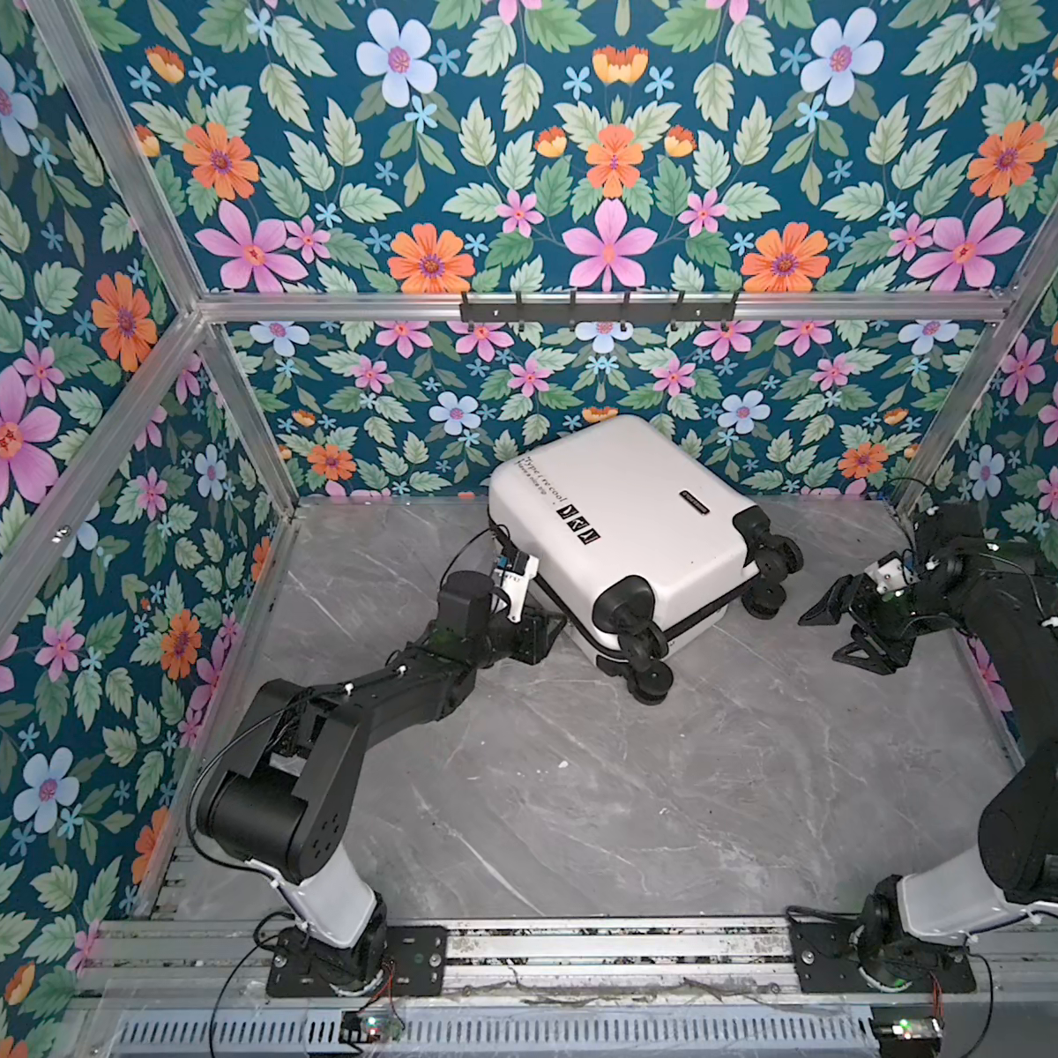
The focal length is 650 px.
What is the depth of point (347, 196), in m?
0.84
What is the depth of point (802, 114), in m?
0.77
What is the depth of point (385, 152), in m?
0.80
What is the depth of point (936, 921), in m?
0.60
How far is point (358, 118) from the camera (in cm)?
76.9
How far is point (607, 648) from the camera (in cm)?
88.3
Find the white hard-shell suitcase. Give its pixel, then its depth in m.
(624, 529), 0.901 m
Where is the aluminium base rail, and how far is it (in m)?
(140, 960), 0.765 m
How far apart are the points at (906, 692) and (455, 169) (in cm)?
96.8
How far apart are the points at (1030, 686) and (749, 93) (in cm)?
70.2
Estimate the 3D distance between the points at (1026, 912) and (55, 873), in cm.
94.8
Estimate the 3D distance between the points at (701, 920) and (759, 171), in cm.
93.2
